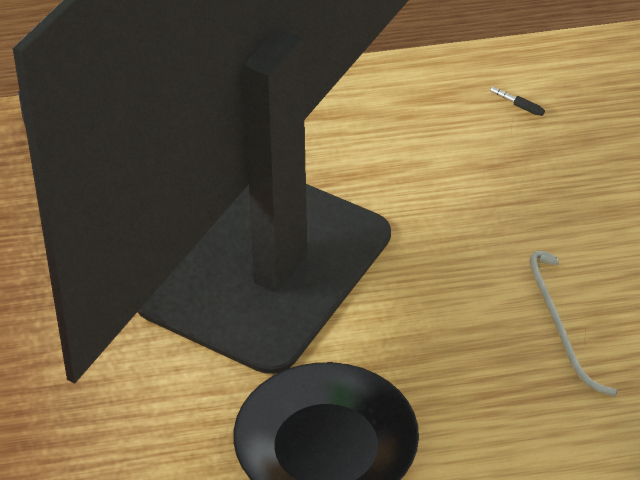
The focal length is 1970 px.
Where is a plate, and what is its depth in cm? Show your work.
Position in the image: (326, 426)
Opposite edges: (236, 421), (416, 421)
Span in pixels = 416 - 236 = 180 px
True span ~ 15.6 cm
Depth = focal length * true span / span in pixels = 1970 * 15.6 / 180 = 170.7 cm
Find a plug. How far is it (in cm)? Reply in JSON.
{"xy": [520, 102], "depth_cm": 199.6}
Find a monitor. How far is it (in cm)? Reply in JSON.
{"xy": [176, 157], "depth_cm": 159.4}
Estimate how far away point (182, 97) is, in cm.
156.3
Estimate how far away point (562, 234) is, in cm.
188.3
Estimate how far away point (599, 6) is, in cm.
332.6
